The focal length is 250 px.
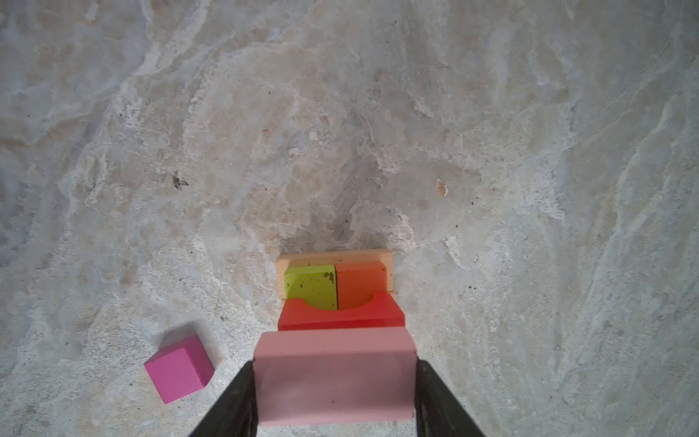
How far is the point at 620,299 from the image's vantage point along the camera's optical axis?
0.613ft

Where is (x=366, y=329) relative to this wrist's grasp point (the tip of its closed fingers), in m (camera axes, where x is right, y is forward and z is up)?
(0.013, 0.007, 0.014)

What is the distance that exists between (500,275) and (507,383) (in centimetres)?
8.2

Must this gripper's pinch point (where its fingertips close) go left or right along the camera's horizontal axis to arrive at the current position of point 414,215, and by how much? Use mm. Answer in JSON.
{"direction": "right", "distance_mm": 54}

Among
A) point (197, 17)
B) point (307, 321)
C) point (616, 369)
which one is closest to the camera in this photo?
point (307, 321)

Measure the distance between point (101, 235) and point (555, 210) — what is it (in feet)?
1.025

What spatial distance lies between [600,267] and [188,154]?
11.91 inches

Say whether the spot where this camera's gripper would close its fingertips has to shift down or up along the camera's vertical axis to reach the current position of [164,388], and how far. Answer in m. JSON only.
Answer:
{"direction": "down", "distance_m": 0.044}

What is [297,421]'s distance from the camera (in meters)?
0.089

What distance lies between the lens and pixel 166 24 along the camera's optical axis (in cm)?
14.9

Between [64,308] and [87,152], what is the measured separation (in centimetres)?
10.0

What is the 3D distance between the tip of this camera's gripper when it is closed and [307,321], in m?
0.029

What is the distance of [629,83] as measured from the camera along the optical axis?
167 mm

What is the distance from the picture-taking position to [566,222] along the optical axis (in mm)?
177

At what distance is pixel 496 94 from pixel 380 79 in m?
0.079

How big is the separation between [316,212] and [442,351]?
136 mm

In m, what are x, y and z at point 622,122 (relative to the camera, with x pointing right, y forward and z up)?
(0.198, 0.170, 0.073)

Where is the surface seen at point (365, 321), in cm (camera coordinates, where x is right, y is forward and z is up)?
(1.4, 11.9, -3.9)

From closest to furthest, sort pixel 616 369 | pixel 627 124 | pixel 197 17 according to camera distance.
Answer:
pixel 197 17 → pixel 627 124 → pixel 616 369

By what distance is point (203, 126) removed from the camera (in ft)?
0.515

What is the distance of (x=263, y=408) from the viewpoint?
87mm

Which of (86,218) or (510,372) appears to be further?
(510,372)

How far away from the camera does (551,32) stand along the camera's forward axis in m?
0.161

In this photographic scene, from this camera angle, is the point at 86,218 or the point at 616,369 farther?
the point at 616,369

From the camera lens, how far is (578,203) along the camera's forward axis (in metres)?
0.176

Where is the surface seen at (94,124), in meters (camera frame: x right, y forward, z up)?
(-0.152, 0.153, 0.065)
